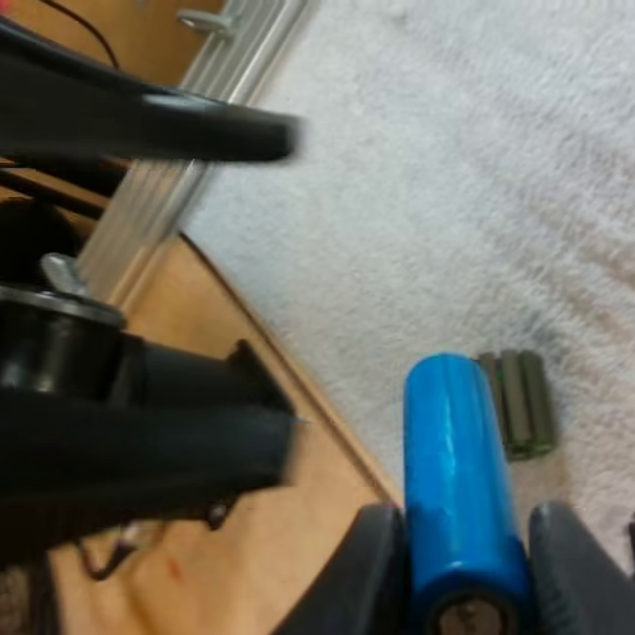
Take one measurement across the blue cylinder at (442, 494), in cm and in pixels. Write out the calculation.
Real size ≈ 1.5 cm
Edges: (406, 496), (510, 492)
Size in pixels = √((510 − 406)² + (496 − 492)²) = 104 px
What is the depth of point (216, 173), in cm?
58.9
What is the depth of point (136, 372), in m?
0.417
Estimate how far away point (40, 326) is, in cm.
38.4
